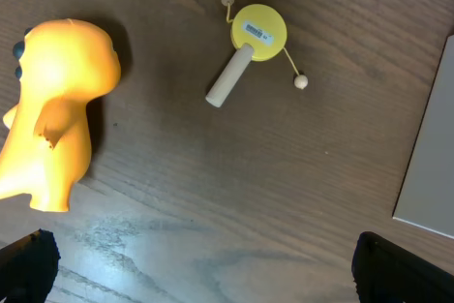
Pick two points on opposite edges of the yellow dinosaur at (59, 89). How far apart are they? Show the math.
Physical size ≈ 13.1 cm
Edges: (11, 196), (89, 24)
Size in the image = √((89 − 11)² + (196 − 24)²) = 189 px
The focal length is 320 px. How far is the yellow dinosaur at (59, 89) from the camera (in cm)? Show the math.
Depth = focal length × physical size ÷ size in the image = 320 × 13.1 ÷ 189 = 22.2 cm
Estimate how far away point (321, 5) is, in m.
0.29
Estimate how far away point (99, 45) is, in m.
0.22
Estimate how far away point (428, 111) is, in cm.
29.5
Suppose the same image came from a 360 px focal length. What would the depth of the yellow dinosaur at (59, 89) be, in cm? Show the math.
Depth = focal length × physical size ÷ size in the image = 360 × 13.1 ÷ 189 = 25.0 cm
